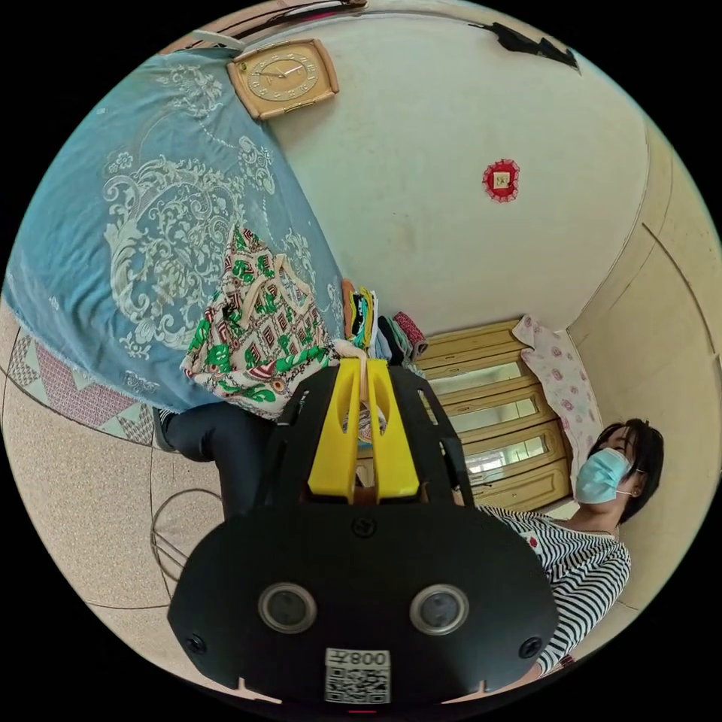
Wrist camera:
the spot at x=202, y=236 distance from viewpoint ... 0.296 metres
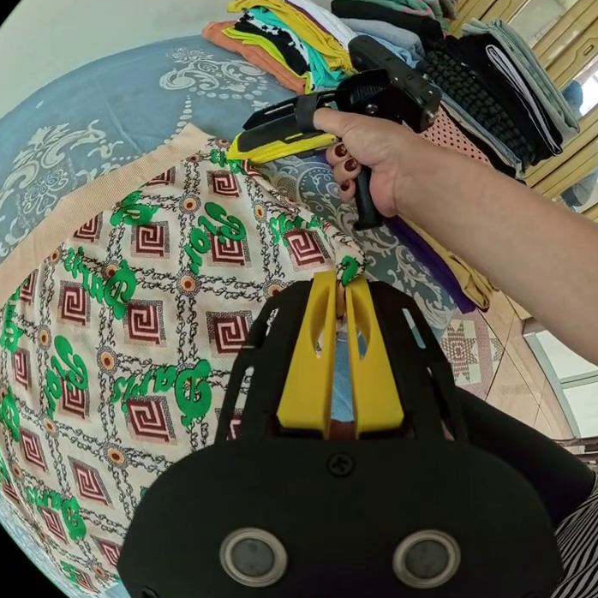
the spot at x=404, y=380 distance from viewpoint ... 0.069 metres
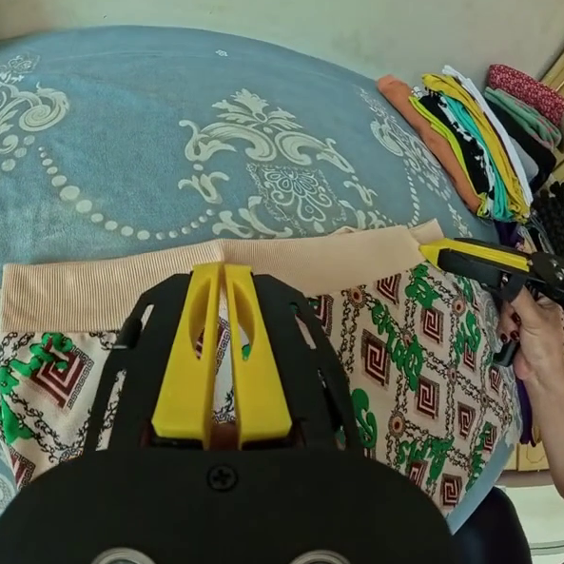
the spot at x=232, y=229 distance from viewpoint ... 0.258 metres
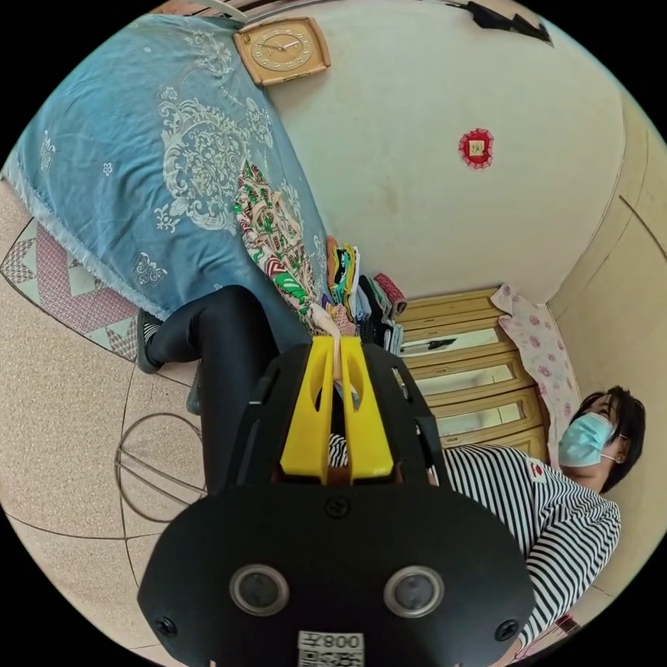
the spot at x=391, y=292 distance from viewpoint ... 1.718 metres
